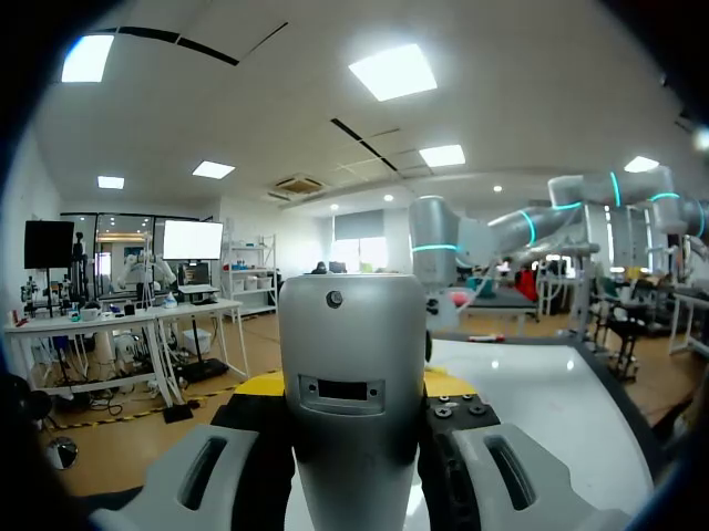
1. Is pixel (353, 373) set back farther from the camera than pixel (240, 165)? Answer in JSON.
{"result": false}
2. Pixel (362, 254) vs pixel (519, 200): is the first one nearer the camera? Answer in JSON.
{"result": false}
3. Give the depth of pixel (401, 245) relative to the camera. In m, please. Answer in JSON.
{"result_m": 5.15}
4. What distance is pixel (489, 414) from the camera at? In m, please. Answer in JSON.
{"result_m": 0.06}
5. How far into the scene is pixel (346, 139), counting from the camera? In m, please. Answer in JSON.
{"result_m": 2.64}
6. What distance separates pixel (240, 165) from pixel (353, 373)? In m, please. Answer in JSON.
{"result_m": 3.83}
7. How far would I have to move to get from pixel (346, 139) to pixel (362, 254) in a straight line? In m, please. Answer in JSON.
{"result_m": 3.17}
